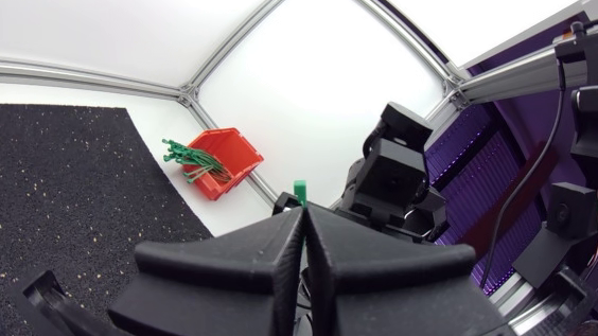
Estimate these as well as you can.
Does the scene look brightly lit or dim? Brightly lit
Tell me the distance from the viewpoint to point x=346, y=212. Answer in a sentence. Point x=346, y=212 is at a depth of 187mm.
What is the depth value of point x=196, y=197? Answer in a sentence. The distance between the camera and point x=196, y=197 comes out to 561mm.
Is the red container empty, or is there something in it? It has a bunch of thin green items in it, sticking out over one side.
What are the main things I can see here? Red bin, green stick-like items, black gripper fingers, robot arm parts, dark speckled mat, metal frame, white panels
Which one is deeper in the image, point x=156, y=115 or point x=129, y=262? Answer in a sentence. Comparing how far point x=129, y=262 and point x=156, y=115 are from the camera, the farther is point x=156, y=115.
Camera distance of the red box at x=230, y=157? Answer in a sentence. In this image, the depth of the red box at x=230, y=157 is roughly 745mm.
